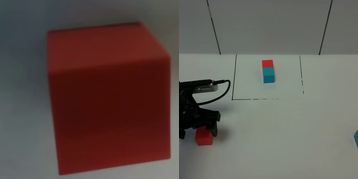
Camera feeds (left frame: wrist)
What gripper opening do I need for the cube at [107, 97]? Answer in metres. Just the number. 0.038
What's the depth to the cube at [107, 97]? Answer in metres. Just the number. 0.116
